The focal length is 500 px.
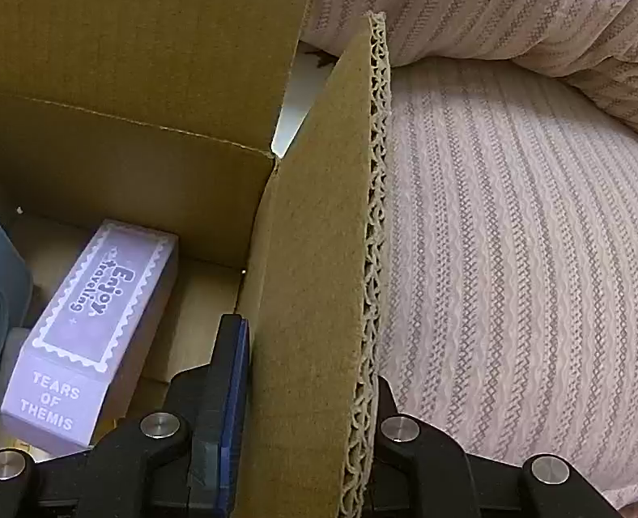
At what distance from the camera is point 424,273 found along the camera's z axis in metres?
0.215

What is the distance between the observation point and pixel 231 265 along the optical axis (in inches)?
9.60

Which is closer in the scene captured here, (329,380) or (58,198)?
(329,380)

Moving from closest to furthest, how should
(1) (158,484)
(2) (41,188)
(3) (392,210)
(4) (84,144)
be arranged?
(1) (158,484)
(4) (84,144)
(2) (41,188)
(3) (392,210)

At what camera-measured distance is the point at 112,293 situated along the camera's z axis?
189 mm

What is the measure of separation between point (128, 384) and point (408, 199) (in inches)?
6.18

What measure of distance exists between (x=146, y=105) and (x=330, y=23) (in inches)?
5.91

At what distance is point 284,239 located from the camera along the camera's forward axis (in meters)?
0.129

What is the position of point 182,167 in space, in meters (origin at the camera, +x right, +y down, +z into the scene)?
(-0.049, -0.033, 0.174)

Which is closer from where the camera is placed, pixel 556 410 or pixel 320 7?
pixel 556 410

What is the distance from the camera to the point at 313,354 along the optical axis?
0.089 m

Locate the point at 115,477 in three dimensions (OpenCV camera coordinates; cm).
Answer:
(-3.0, 3.5, 6.7)

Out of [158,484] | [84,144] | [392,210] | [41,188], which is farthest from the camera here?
[392,210]

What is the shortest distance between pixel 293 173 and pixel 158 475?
0.296 feet

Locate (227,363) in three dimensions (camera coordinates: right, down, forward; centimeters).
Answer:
(-1.9, 2.2, 10.3)

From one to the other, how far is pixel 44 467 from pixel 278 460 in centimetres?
4.3

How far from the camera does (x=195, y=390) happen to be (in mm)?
96

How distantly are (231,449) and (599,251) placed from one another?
0.194 meters

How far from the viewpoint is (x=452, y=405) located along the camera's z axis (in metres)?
0.184

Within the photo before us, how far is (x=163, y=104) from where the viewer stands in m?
0.149

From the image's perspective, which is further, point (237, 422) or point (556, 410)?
point (556, 410)

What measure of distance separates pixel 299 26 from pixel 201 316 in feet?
0.497

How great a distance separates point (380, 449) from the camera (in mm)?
79
